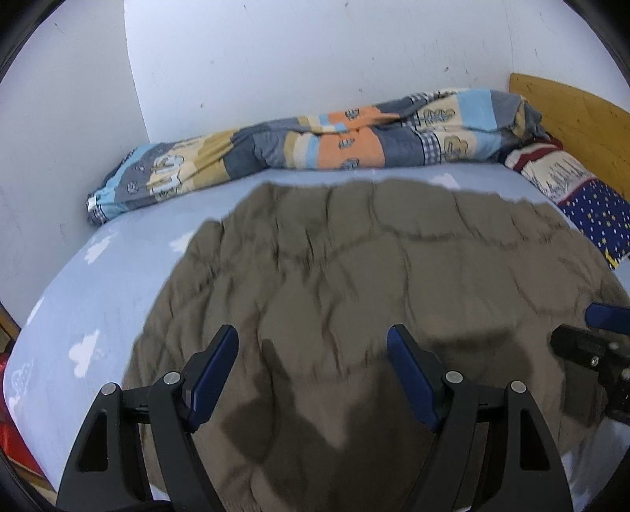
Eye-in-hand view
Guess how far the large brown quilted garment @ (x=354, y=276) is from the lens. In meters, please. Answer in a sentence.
The z-distance from the camera to the large brown quilted garment @ (x=354, y=276) is 0.164 m.

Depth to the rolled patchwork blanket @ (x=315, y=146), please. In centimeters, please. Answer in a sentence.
Along the camera's viewing axis, the rolled patchwork blanket @ (x=315, y=146) is 58.3 cm out.

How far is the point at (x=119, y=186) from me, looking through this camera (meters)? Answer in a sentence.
The point at (x=119, y=186) has a depth from the camera of 0.595 m.

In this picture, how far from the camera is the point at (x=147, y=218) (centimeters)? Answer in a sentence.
Along the camera's viewing axis, the point at (x=147, y=218) is 57.6 cm out.

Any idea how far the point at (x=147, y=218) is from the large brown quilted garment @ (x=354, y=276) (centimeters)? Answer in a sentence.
The distance separating the point at (x=147, y=218) and the large brown quilted garment @ (x=354, y=276) is roughly 67.1 cm.

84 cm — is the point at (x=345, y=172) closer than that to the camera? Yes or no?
Yes.

